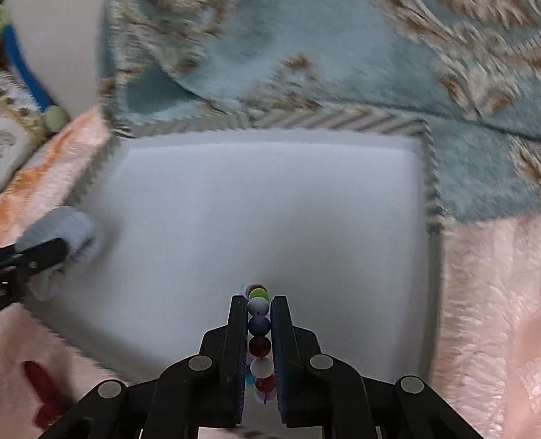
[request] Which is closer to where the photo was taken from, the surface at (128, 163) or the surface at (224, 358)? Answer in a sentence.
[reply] Comparing the surface at (128, 163) and the surface at (224, 358), the smaller distance from the camera belongs to the surface at (224, 358).
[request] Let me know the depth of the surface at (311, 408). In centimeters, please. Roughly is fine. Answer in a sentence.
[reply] The photo places the surface at (311, 408) at a depth of 6 cm.
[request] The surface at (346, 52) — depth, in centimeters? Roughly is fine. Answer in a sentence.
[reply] Relative to the camera, the surface at (346, 52) sits at a depth of 22 cm.
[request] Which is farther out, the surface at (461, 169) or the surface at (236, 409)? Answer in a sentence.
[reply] When the surface at (461, 169) and the surface at (236, 409) are compared by camera distance, the farther is the surface at (461, 169).
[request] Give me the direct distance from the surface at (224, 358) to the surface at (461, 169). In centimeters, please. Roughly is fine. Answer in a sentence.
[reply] In the real scene, the surface at (224, 358) and the surface at (461, 169) are separated by 22 cm, point to point.
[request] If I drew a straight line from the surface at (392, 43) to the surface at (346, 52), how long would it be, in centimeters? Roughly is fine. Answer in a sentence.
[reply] The distance of the surface at (392, 43) from the surface at (346, 52) is about 4 cm.
